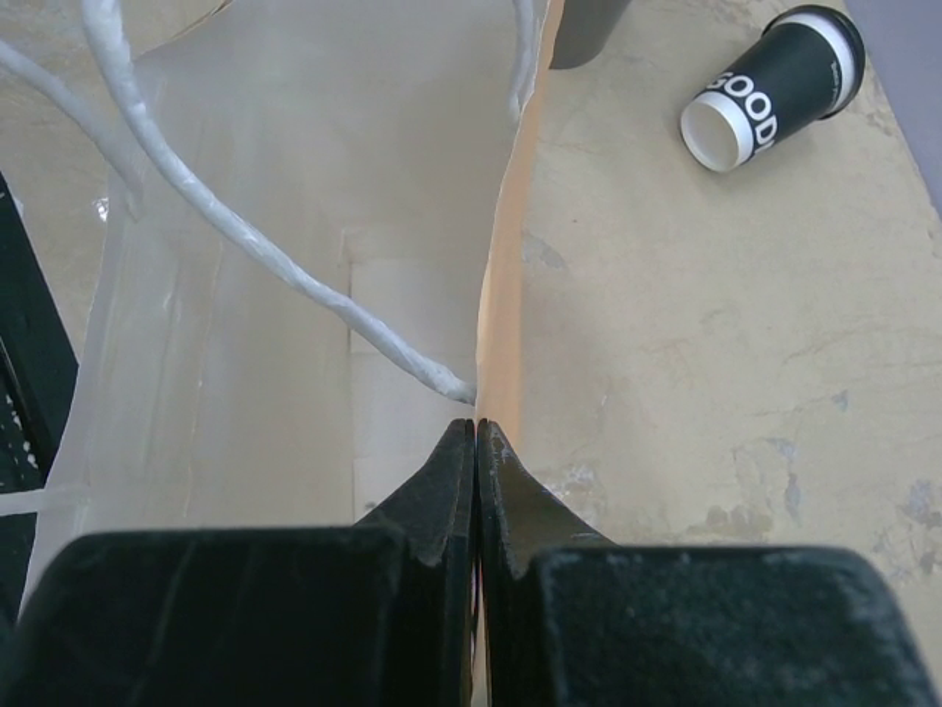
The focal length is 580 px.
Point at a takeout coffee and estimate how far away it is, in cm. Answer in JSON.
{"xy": [773, 89], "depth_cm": 42.3}
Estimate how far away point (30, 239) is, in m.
0.372
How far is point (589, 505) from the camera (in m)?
0.429
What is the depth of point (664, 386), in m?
0.452
